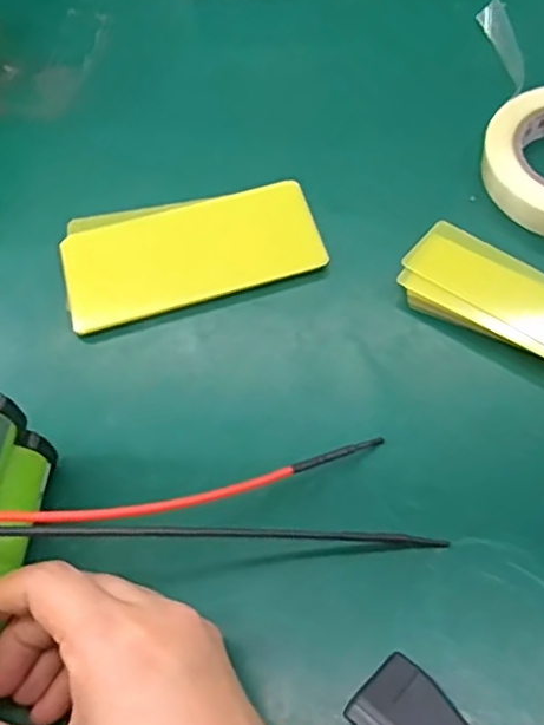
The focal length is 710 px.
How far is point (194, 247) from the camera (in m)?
0.403
